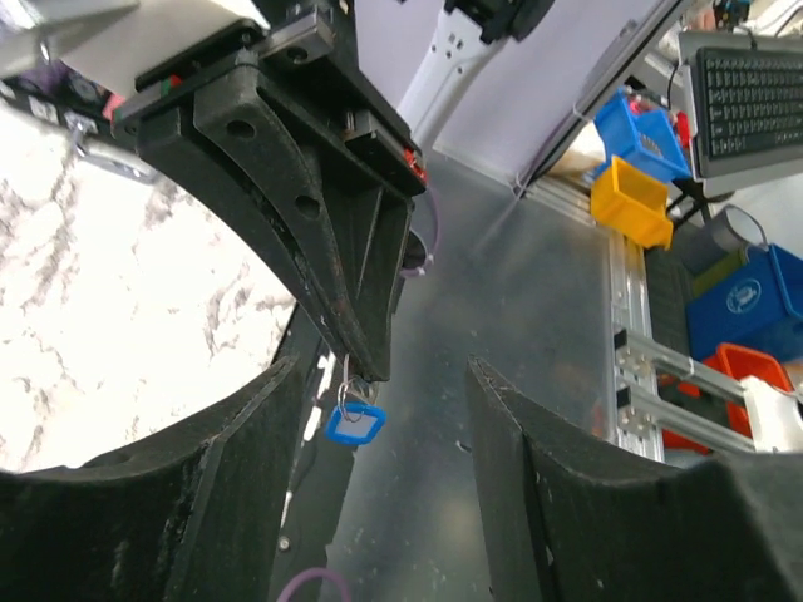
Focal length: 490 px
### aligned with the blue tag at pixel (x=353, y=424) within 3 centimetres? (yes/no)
no

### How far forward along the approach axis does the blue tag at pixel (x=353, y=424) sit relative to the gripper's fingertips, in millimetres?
about 16 millimetres

